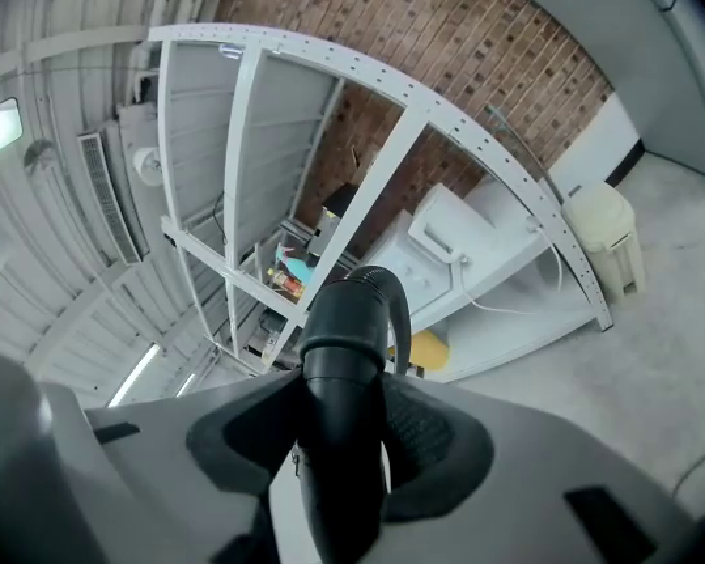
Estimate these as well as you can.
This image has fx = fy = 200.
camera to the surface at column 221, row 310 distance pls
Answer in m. 2.114 m
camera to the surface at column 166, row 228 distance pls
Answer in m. 0.842 m
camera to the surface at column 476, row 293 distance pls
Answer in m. 0.542 m
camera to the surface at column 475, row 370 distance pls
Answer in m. 0.808 m
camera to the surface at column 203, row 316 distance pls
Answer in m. 1.686 m
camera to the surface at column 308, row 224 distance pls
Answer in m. 1.347 m
